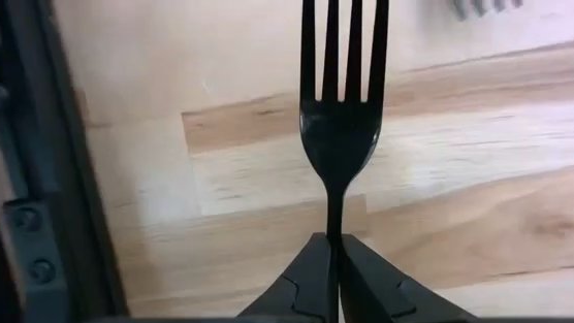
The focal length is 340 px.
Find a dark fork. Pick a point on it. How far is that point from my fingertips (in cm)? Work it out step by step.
Where the fingertips would meet: pixel (334, 247), depth ≈ 11.0 cm
Dark fork: pixel (340, 124), depth ≈ 9.9 cm
Ahead = object depth − fingertip depth = 9.9 − 11.0 = -1.1 cm
Right of the fingertips ≈ 0.1 cm
Down from the fingertips ≈ -3.8 cm
Total distance = √(ahead² + right² + down²) = √((-1.1)² + 0.1² + (-3.8)²) = 4.0 cm
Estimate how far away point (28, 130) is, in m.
0.122
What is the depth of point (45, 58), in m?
0.128
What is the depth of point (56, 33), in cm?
13.3
